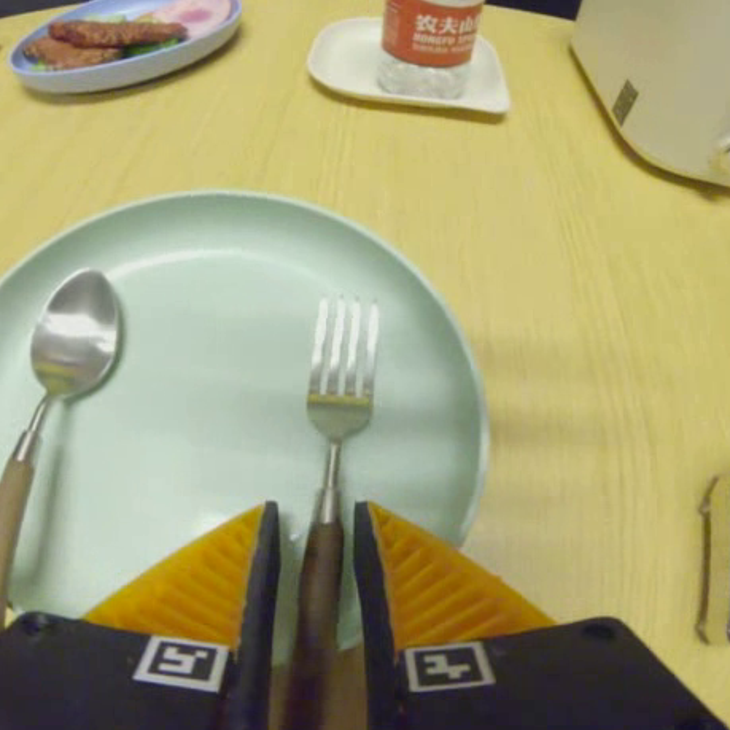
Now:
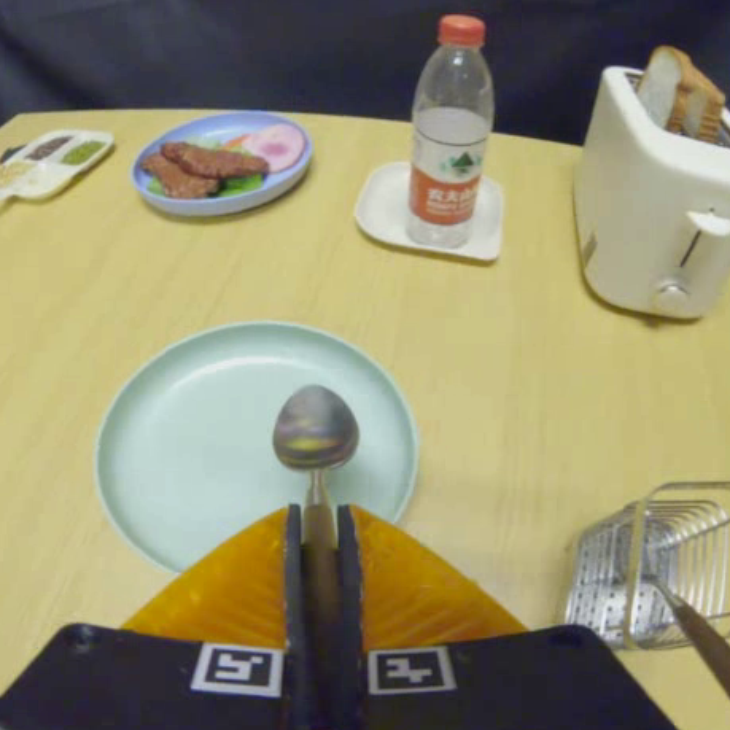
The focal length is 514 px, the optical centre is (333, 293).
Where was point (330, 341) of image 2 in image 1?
[295, 210]
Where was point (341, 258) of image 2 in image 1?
[293, 118]
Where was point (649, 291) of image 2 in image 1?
[711, 151]
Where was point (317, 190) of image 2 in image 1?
[252, 52]
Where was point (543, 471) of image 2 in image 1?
[655, 394]
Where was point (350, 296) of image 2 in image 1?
[317, 163]
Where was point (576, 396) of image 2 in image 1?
[662, 285]
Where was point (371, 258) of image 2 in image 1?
[335, 116]
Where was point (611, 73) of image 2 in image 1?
out of view
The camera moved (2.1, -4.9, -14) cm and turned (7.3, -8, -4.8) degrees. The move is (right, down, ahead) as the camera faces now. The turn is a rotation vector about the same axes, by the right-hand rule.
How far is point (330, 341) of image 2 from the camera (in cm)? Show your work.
In image 1: (295, 210)
Lens distortion: too large to triangulate
Depth by eye ≈ 35.5 cm
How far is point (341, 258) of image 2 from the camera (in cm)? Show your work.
In image 1: (293, 118)
Lens distortion: too large to triangulate
Depth by eye ≈ 45.7 cm
